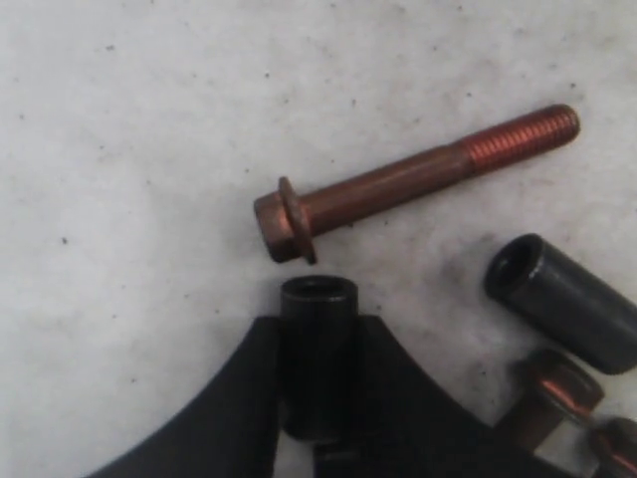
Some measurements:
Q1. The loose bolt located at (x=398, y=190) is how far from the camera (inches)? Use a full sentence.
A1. The distance from the camera to the loose bolt located at (x=398, y=190) comes out to 4.1 in.

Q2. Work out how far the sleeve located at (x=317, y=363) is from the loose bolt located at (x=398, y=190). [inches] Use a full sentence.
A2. The distance of the sleeve located at (x=317, y=363) from the loose bolt located at (x=398, y=190) is about 1.6 in.

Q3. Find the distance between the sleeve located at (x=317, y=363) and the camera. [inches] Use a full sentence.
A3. The sleeve located at (x=317, y=363) appears at a camera distance of 4.1 in.

